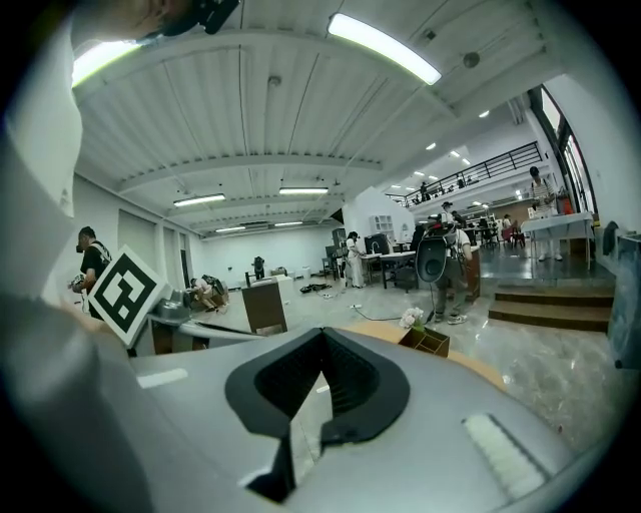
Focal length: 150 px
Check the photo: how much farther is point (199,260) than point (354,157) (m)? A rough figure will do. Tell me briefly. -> Approximately 2.1m.
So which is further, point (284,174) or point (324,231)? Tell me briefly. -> Point (324,231) is deeper.
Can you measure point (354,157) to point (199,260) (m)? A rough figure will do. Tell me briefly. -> approx 5.8m
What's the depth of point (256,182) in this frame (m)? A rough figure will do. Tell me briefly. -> 3.1m or so.
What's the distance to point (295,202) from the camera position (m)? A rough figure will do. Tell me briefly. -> Roughly 4.4m.
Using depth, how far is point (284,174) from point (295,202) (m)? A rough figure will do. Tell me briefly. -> roughly 1.4m
